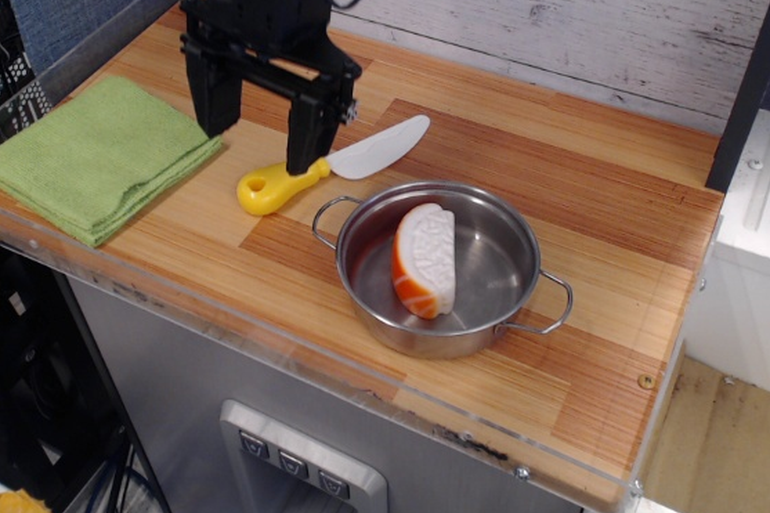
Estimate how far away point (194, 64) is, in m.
0.416
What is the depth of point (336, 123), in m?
0.417
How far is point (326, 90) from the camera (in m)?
0.390
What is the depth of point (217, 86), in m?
0.428
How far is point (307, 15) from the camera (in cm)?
39.6
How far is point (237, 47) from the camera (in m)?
0.420
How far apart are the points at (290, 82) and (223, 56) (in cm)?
4.1
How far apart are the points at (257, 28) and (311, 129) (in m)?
0.052
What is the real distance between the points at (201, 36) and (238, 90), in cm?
4.0
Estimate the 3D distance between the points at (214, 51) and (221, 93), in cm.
2.7
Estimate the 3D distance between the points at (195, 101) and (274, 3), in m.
0.083
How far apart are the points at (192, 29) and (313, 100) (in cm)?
8.2
